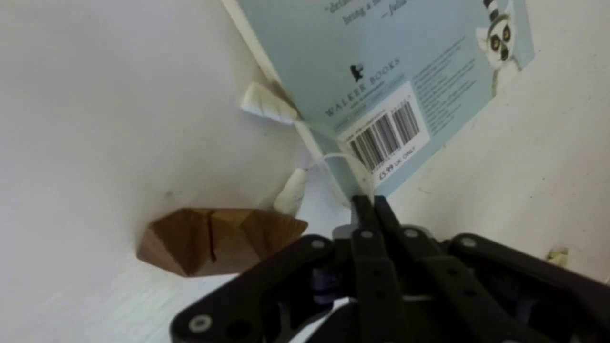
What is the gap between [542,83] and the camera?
25.8cm

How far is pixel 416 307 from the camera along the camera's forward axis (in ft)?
0.306

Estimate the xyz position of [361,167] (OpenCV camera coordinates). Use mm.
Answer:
(26, -3, 170)

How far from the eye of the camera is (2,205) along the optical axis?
0.362ft

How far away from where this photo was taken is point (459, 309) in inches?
3.30

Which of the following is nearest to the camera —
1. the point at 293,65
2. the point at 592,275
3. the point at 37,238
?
the point at 37,238

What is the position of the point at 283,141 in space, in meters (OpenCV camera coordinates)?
(-0.011, -0.015, 0.157)

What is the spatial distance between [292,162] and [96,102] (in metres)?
0.080

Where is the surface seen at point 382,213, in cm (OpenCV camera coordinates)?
(3.2, 1.7, 15.0)

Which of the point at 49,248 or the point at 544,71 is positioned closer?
the point at 49,248

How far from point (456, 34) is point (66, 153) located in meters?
0.186

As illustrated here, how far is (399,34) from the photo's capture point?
166 mm

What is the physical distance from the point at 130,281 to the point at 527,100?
0.272 metres

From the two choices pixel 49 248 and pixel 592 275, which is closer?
pixel 49 248

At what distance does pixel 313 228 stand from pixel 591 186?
0.321m

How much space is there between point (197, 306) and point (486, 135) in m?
0.217

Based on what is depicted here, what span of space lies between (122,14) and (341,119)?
0.093 metres

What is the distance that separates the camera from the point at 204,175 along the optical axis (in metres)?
0.142

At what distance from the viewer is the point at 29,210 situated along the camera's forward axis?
11.4 centimetres

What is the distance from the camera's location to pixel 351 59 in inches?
6.15

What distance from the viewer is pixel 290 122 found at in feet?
0.489

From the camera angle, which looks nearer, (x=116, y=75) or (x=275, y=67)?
(x=116, y=75)

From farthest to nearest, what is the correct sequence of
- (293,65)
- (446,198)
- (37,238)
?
(446,198) > (293,65) > (37,238)
